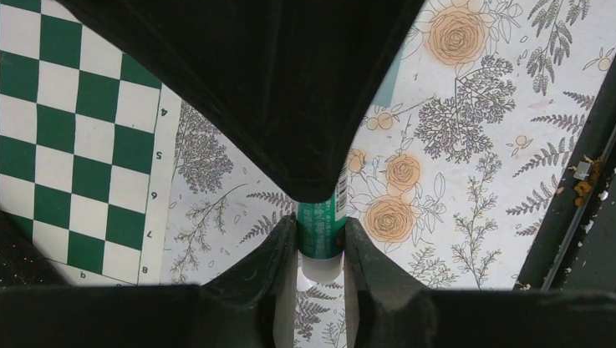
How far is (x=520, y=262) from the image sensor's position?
10.90 inches

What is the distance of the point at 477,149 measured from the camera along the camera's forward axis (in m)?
0.266

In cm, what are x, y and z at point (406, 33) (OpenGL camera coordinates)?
(1.9, 2.7, -6.9)

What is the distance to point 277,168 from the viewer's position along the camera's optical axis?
0.102m

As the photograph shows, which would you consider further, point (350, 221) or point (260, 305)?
point (350, 221)

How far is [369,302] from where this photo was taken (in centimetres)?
6.5

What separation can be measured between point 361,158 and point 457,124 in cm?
7.7

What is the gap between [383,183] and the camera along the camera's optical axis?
28.4cm

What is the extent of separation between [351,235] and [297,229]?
2.4 cm

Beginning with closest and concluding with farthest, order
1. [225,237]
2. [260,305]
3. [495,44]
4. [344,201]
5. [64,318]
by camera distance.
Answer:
[64,318]
[260,305]
[344,201]
[495,44]
[225,237]

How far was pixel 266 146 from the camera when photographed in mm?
98

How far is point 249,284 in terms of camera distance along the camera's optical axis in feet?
0.258

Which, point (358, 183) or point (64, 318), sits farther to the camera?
point (358, 183)

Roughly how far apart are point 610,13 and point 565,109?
0.220 ft

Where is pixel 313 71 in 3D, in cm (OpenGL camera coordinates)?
(0.1, 2.4, -8.6)

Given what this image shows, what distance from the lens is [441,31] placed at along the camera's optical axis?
0.254 metres

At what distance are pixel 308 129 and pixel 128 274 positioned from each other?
319mm

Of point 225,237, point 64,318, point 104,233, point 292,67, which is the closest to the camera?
point 64,318

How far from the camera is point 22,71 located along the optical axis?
0.319 meters

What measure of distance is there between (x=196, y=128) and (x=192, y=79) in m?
0.232

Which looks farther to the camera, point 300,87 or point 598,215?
point 598,215

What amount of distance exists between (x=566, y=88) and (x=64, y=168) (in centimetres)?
41.6

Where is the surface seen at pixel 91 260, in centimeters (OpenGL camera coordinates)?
(-20.5, -8.3, -34.8)
